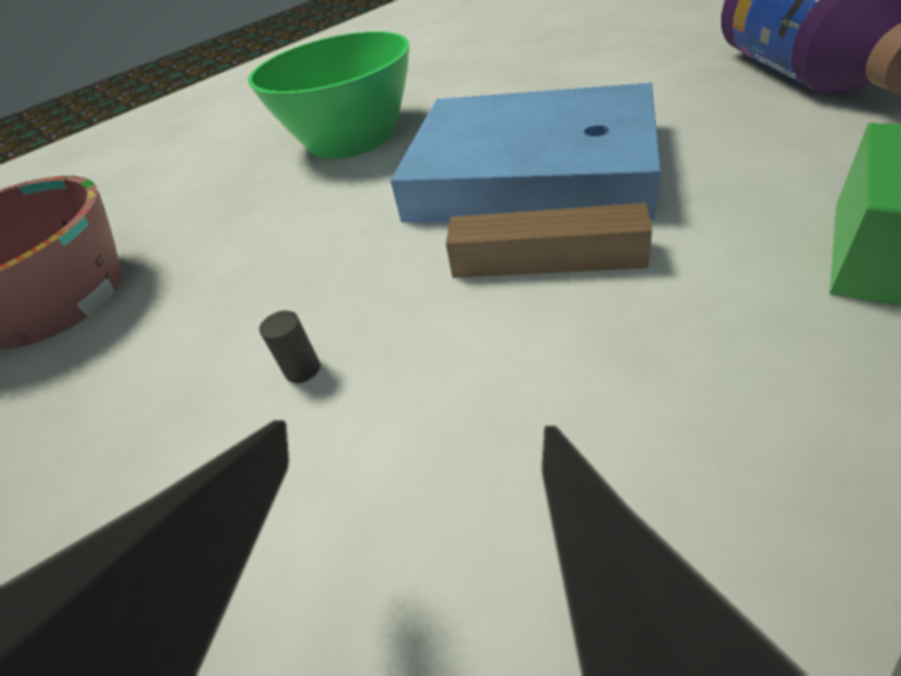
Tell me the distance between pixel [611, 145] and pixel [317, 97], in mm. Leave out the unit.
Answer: 167
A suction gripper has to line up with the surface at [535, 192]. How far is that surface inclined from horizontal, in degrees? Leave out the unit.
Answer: 90
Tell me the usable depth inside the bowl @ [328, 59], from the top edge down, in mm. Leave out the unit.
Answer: 46
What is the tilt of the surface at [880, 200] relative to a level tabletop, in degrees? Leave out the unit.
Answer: 1
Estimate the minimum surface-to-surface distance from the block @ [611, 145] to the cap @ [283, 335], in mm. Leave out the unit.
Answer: 98
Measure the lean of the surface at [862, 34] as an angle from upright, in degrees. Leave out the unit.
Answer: 27
